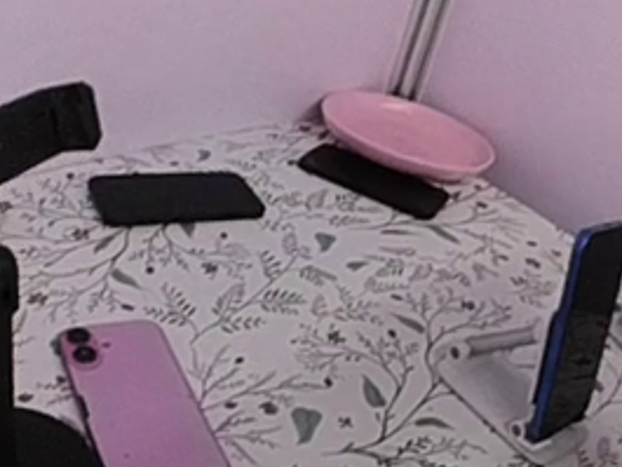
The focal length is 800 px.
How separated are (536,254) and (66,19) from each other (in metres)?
0.48

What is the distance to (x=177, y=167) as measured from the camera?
742mm

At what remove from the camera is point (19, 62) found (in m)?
0.62

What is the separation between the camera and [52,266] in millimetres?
570

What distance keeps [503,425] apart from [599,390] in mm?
117

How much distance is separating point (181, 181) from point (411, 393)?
0.29m

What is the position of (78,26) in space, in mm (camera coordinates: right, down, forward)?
(-195, -175, 642)

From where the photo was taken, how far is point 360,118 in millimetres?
903

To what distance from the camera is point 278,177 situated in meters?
0.77

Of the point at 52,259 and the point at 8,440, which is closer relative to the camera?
the point at 8,440

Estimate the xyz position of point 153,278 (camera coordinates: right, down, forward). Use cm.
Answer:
(-11.6, 3.1, 58.6)

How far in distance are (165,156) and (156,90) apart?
0.06 metres

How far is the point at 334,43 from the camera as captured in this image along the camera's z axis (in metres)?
0.88

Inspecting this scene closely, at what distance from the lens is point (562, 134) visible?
86.4cm

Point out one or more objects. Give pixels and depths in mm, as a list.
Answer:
- pink phone (142,404): 462 mm

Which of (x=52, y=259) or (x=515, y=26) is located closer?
(x=52, y=259)

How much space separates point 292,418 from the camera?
1.614 ft

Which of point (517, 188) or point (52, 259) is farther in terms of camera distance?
point (517, 188)
